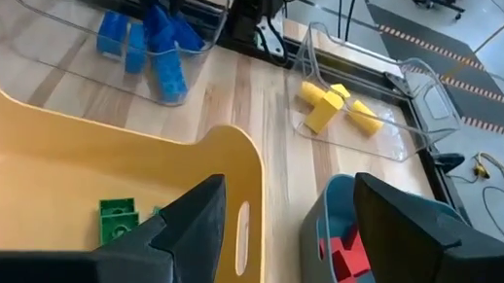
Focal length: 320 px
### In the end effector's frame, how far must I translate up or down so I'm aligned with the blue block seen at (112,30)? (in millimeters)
Up 39 mm

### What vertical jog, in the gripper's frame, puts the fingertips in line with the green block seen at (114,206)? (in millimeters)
Down 120 mm

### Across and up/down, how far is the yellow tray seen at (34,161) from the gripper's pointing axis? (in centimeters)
Left 23.1 cm; down 7.8 cm

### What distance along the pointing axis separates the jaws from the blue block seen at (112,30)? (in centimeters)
37.6 cm

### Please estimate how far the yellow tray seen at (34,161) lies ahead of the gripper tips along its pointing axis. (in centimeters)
18.7 cm

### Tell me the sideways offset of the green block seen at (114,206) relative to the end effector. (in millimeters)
Left 152 mm

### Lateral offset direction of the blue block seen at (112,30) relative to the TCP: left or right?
Left

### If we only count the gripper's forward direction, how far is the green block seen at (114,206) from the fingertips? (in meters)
0.173 m

